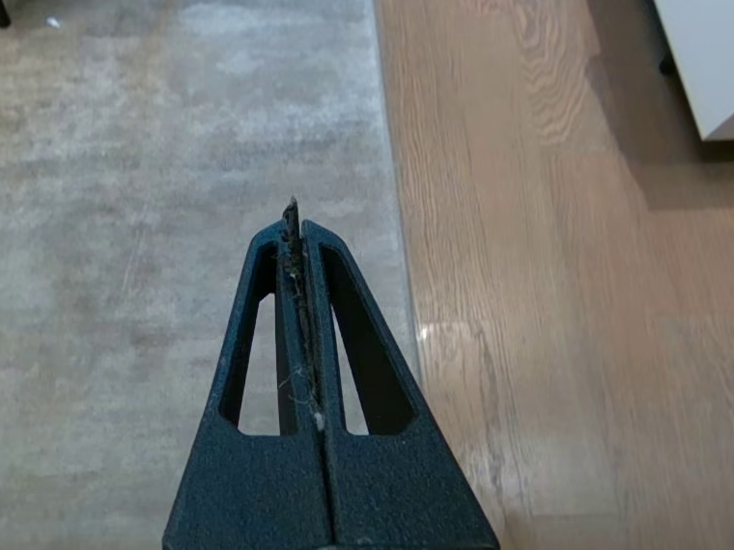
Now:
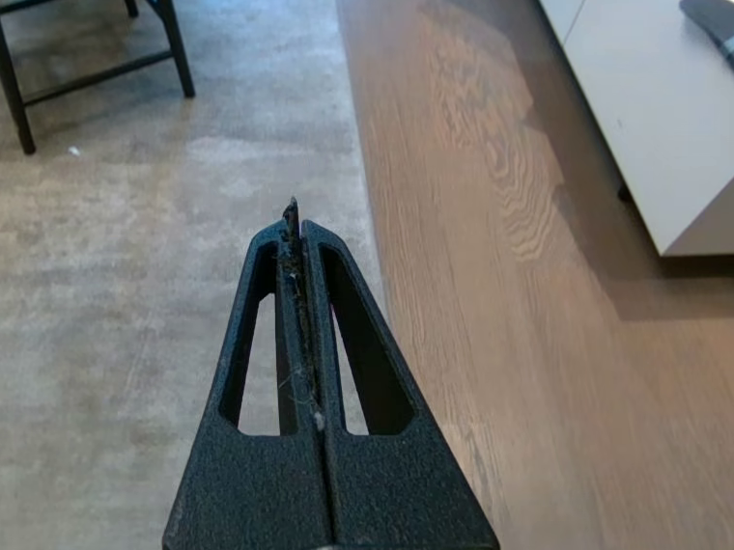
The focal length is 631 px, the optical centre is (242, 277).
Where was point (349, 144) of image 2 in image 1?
[360, 9]
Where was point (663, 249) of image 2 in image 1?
[706, 132]
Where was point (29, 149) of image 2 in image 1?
[3, 21]
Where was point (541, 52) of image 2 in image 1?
out of view
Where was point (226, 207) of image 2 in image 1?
[224, 86]
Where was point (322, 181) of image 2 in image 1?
[329, 55]
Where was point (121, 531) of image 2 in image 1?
[124, 432]
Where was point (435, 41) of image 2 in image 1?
out of view
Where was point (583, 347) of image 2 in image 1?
[605, 240]
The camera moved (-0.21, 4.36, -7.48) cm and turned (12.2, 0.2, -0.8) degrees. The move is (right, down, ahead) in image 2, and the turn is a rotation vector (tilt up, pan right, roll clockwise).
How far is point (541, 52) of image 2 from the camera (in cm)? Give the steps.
Same point in image 1: out of view, so can't triangulate
Depth by eye ≈ 157.0 cm
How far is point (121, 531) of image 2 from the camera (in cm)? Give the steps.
Same point in image 1: (124, 432)
Lens distortion: small
Without the rotation = (124, 432) rotated by (-12.2, -0.2, 0.8) degrees = (109, 583)
Parallax in y = 583 - 531 = 52 px
Pixels from centre = 583 - 277 = 306 px
Depth = (focal length · move down - pixels from centre · move ahead) / parallax = (631 · 4.36 - 306 · (-7.48)) / 52 = (2751.16 - (-2288.88)) / 52 = 5040.04 / 52 = 96.9 cm
